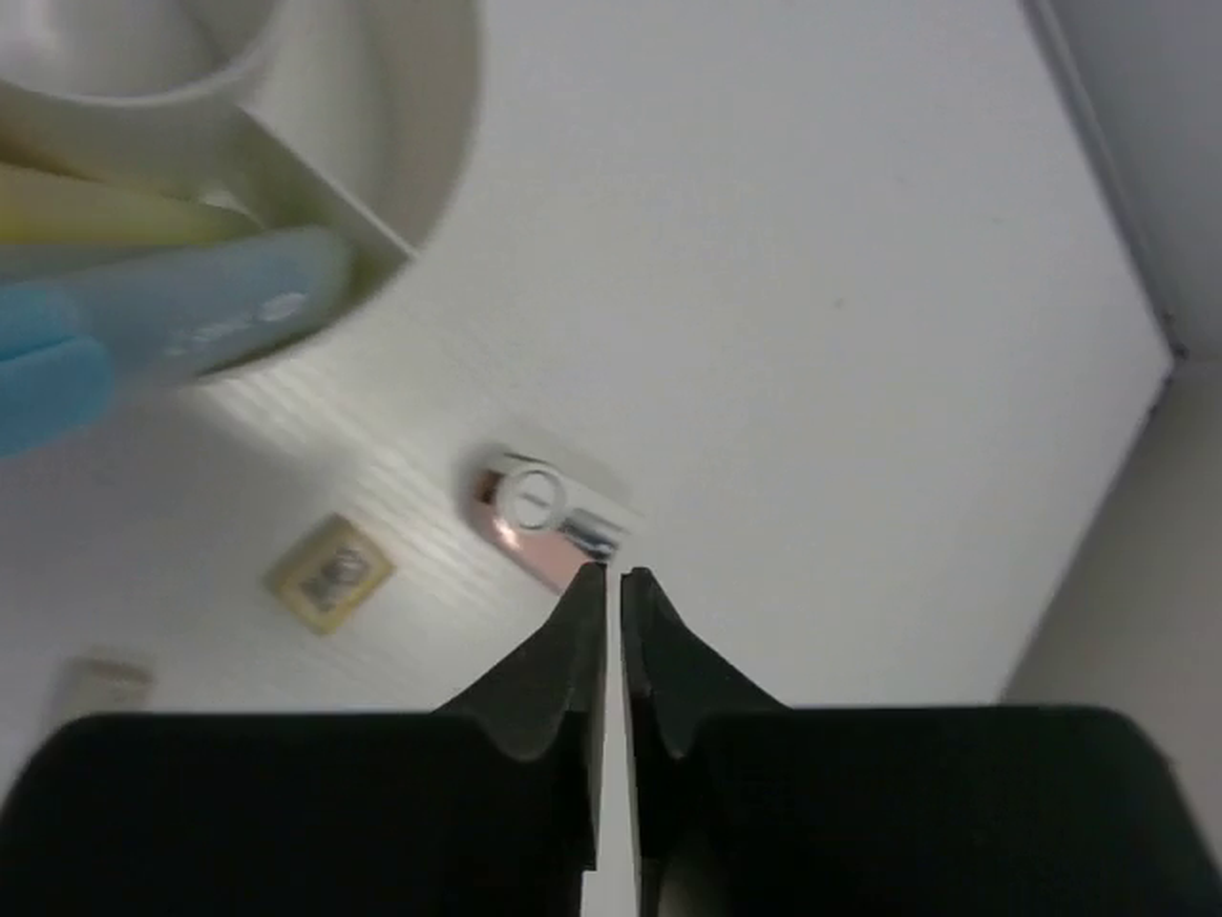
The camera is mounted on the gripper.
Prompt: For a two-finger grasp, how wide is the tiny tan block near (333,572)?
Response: 33 millimeters

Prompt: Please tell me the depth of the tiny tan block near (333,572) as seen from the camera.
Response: 237 millimeters

